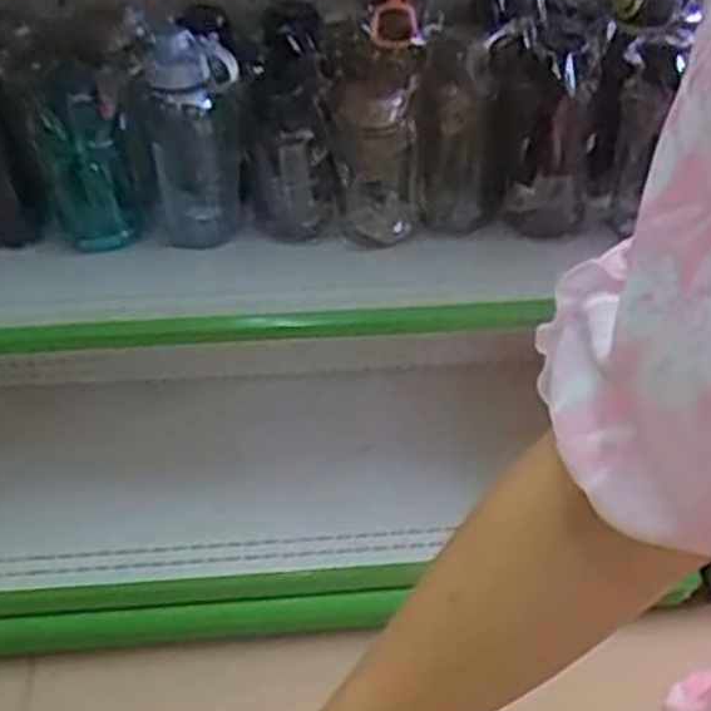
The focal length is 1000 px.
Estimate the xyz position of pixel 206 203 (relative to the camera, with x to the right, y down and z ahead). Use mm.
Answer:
(-181, -184, 1248)

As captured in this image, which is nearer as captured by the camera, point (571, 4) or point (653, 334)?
point (653, 334)

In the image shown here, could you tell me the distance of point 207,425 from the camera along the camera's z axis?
158.7cm

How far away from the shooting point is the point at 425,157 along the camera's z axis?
1160 millimetres

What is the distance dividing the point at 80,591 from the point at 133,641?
107mm

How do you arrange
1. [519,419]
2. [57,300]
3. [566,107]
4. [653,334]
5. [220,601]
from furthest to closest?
1. [519,419]
2. [220,601]
3. [57,300]
4. [566,107]
5. [653,334]

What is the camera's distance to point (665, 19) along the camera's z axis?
1106mm

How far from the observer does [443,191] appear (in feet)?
3.938

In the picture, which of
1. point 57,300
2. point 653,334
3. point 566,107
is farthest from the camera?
point 57,300

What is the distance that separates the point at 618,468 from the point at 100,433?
1.392m

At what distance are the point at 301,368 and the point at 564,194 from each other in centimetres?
61.2

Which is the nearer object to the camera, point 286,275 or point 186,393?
point 286,275

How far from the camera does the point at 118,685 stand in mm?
1349

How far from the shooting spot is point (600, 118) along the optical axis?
3.736ft

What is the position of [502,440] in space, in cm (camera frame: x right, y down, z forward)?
(22.8, 13.3, 154.0)

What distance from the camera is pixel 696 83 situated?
0.785 feet

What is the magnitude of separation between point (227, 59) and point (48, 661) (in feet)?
2.838

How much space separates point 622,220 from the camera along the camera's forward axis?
1.200 meters

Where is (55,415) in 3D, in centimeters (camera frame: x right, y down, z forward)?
(-48.4, 9.9, 164.7)

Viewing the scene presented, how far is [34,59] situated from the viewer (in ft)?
4.114

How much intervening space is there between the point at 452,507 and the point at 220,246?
0.499 m

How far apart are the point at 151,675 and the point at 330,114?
0.773 m

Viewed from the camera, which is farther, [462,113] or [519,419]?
[519,419]
